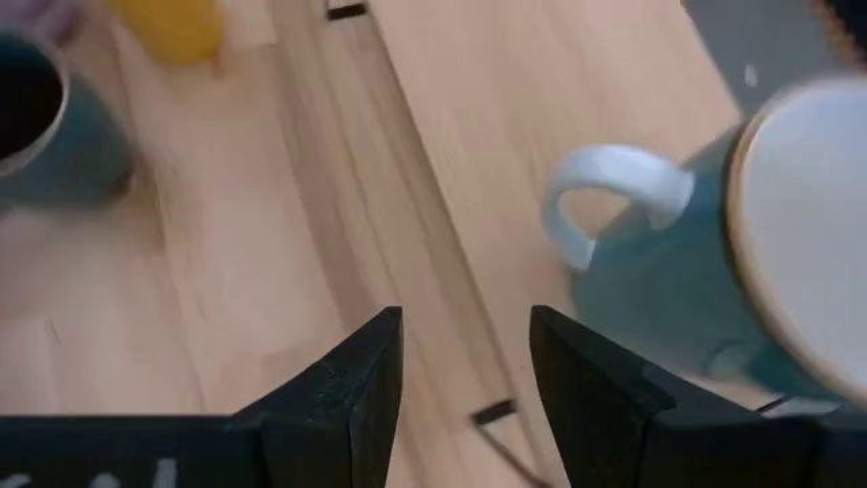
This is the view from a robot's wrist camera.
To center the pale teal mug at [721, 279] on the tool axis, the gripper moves 71 millimeters to the right and 4 millimeters up.
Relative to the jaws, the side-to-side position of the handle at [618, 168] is 48 millimeters to the right.
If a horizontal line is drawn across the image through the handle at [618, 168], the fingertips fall below it.
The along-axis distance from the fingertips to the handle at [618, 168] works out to 39 millimeters.
